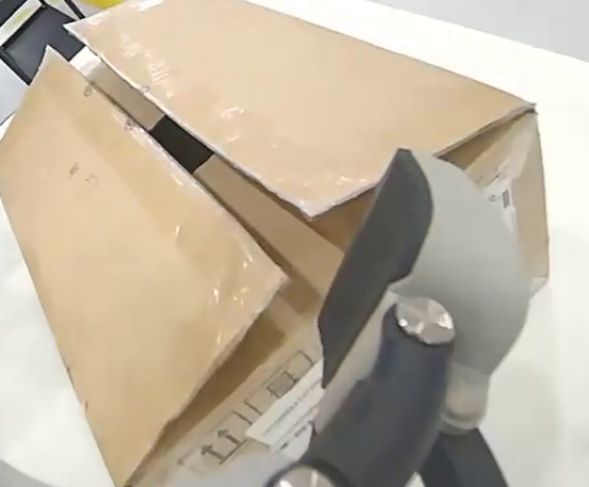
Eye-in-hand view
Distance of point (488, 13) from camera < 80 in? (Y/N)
Y
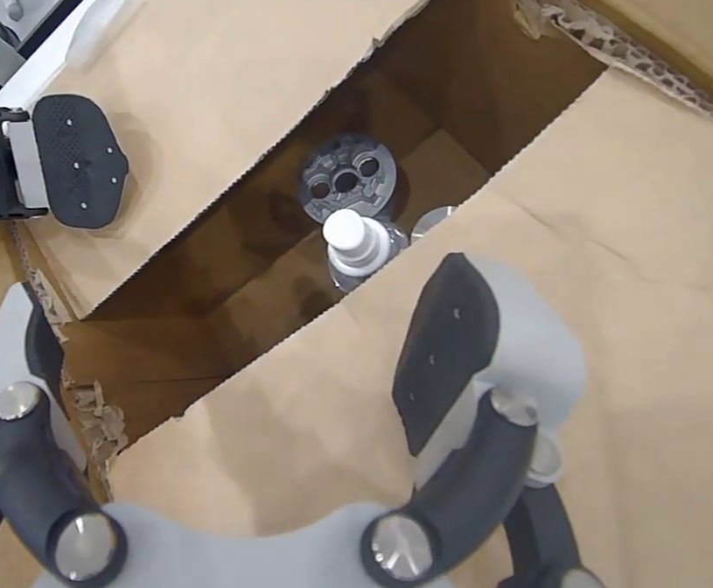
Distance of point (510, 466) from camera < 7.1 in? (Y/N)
Y
